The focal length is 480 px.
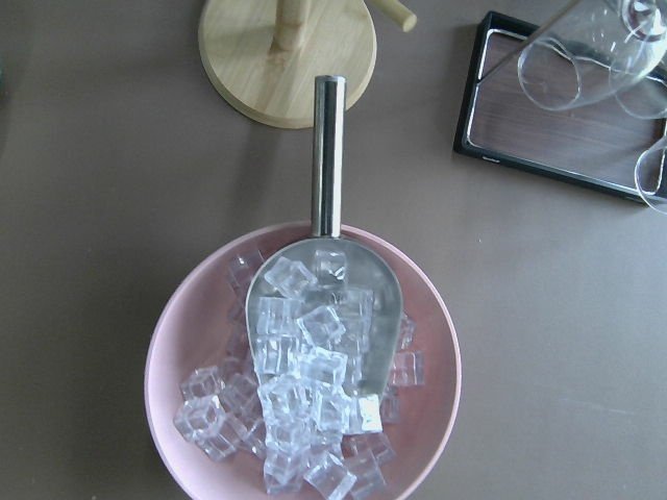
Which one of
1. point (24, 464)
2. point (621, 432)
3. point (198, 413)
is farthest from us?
point (621, 432)

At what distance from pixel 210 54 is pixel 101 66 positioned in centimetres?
8.8

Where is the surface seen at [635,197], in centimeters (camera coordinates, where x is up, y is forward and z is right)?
(4.7, 44.3, 27.6)

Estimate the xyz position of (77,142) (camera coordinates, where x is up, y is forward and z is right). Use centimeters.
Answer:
(8.4, 38.0, -20.3)

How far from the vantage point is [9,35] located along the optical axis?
0.38 m

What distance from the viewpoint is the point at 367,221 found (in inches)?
16.16

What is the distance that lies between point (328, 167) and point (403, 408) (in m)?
0.19

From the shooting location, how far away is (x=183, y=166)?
1.282 feet

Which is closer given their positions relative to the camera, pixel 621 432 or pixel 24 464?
pixel 24 464

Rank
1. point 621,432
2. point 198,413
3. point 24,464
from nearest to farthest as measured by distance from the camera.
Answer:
point 198,413
point 24,464
point 621,432

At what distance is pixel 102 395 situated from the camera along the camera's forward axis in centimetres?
36.7

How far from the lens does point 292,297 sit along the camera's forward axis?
304 millimetres

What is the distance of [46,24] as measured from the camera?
0.38m

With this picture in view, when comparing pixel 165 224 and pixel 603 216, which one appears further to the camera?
pixel 603 216

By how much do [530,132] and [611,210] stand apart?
108 mm

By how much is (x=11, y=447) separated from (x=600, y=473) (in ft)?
1.58

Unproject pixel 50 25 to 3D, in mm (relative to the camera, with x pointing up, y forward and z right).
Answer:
(179, 384, -228)

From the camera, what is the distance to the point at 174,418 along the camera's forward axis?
31.1 centimetres

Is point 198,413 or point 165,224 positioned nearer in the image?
point 198,413

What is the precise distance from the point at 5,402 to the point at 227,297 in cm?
18.5

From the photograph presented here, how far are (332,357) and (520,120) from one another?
28.0 centimetres

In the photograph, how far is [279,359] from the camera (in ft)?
0.98

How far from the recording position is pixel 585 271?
1.436 feet
